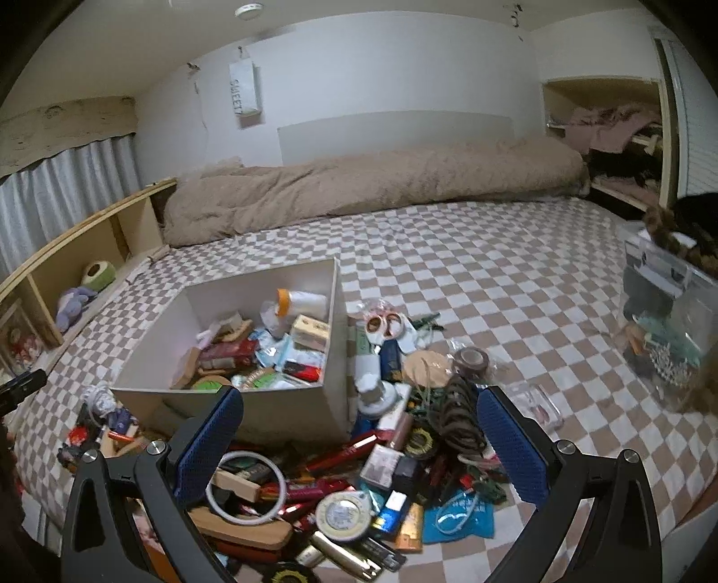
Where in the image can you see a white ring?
[247, 489]

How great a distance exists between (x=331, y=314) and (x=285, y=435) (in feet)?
0.476

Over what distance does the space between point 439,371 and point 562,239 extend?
63.6cm

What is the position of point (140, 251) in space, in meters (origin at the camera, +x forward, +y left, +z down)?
(1.003, 1.075, -0.276)

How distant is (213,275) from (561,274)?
0.920 m

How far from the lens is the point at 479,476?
20.7 cm

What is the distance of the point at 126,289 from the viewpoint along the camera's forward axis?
0.726m

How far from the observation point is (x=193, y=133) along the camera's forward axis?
39.92 inches

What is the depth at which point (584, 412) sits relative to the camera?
245mm

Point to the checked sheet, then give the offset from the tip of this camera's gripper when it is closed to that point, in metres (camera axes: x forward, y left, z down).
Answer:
[494, 269], offset (0.426, -0.289, -0.121)

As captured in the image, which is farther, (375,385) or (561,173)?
(561,173)

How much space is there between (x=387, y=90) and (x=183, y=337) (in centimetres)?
127.7

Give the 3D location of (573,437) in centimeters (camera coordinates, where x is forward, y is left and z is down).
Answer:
(22.4, -24.5, 15.0)

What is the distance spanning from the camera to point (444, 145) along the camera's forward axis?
3.230ft

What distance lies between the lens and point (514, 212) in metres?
0.835

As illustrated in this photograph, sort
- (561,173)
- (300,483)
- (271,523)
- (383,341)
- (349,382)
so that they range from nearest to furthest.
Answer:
(271,523) < (300,483) < (349,382) < (383,341) < (561,173)

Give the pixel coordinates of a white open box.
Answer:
(334,292)

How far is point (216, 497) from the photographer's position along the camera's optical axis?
196mm

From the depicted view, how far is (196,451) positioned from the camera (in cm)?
6.6

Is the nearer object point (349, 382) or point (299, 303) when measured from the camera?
point (349, 382)
